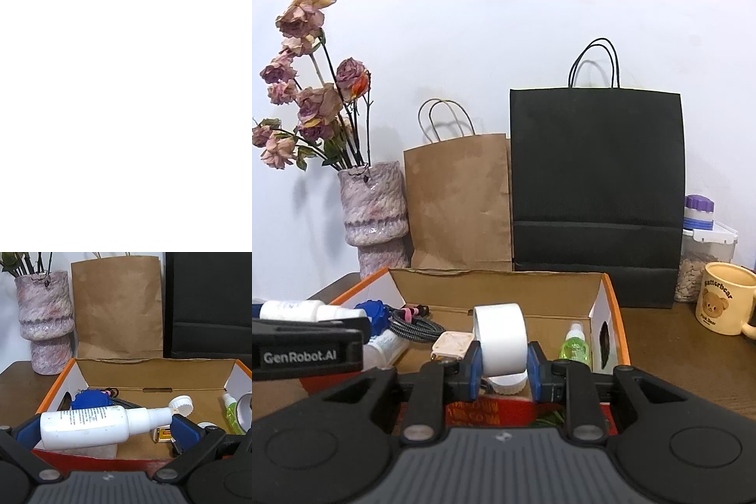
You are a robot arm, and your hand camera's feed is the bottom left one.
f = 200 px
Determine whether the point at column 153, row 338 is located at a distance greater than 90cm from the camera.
No
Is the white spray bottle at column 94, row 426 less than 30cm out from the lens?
Yes
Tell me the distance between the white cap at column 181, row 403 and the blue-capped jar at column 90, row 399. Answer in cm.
About 14.1cm
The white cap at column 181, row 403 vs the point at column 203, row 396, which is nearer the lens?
The white cap at column 181, row 403
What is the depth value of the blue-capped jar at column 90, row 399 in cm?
About 26.0cm
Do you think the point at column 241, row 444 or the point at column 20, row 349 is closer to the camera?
The point at column 241, row 444
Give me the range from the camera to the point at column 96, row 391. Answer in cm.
About 27.3cm
